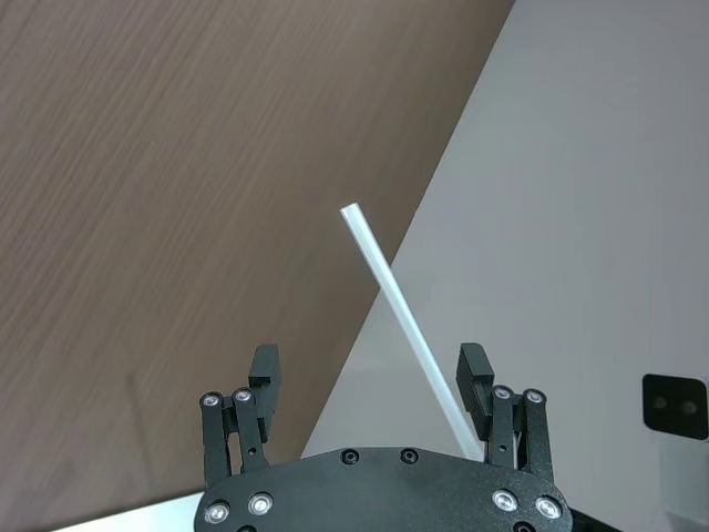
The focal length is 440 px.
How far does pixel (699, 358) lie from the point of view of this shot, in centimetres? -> 48.3 cm.
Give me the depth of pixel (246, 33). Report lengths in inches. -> 13.9 in.
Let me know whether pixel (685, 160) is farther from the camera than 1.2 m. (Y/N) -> N.
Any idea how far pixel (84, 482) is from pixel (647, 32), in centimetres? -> 82.7 cm.
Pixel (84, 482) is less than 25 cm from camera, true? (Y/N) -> N.
